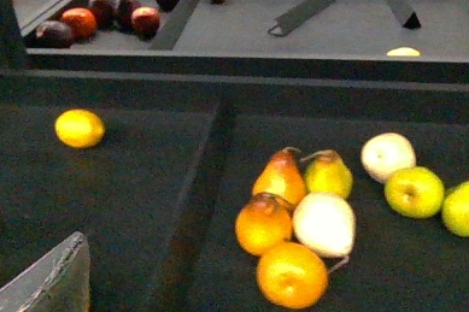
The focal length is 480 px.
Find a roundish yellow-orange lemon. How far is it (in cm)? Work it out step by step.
Position in the image: (81, 128)
Edges: (54, 128), (104, 128)
Apparent size = 104 - 54 = 50 px
Real size: about 8.7 cm
Distance = focal length * real size / apparent size = 480 * 8.7 / 50 = 83.5 cm
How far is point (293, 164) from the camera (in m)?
0.725
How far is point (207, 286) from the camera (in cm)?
60.6
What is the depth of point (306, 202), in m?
0.648
